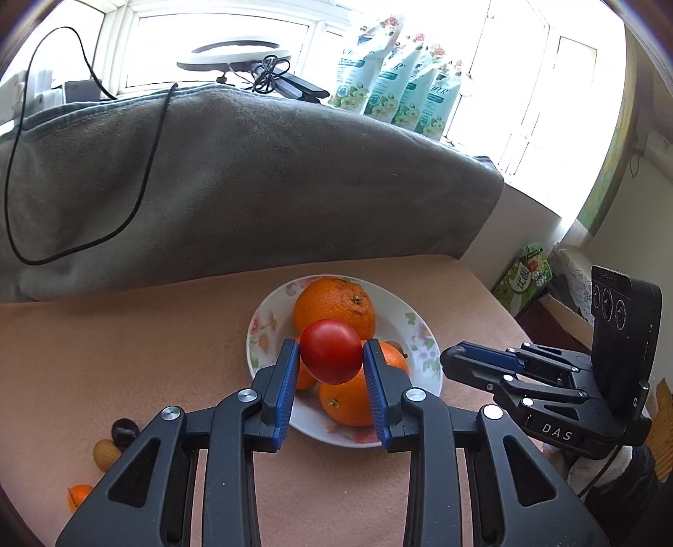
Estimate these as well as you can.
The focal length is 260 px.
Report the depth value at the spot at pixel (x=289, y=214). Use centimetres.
23.9 centimetres
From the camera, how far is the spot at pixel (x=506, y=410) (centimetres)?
11.4 centimetres
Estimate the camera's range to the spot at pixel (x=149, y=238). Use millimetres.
175 millimetres
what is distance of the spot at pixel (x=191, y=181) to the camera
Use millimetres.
172 millimetres
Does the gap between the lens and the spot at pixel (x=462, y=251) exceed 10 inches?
yes
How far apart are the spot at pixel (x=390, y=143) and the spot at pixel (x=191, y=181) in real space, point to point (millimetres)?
194 millimetres
